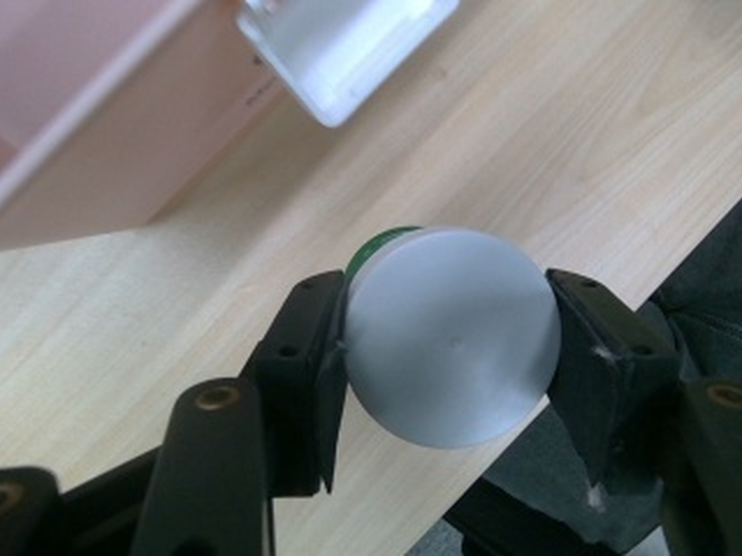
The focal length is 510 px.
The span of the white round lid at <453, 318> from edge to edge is 4.0 cm.
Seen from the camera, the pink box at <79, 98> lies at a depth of 8.2 cm.
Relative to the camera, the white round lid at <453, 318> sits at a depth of 9.0 cm.
